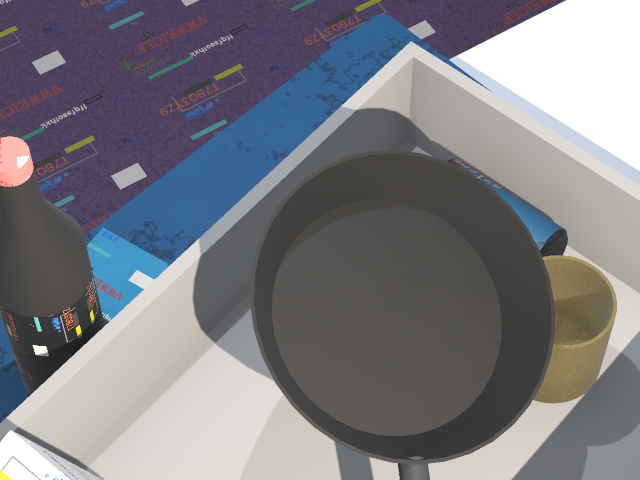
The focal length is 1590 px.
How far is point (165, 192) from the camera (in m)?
1.429
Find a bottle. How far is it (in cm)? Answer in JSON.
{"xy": [41, 273], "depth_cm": 114.5}
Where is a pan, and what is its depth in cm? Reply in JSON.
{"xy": [402, 308], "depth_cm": 122.6}
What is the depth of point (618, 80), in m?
1.498
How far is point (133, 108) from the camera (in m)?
2.528
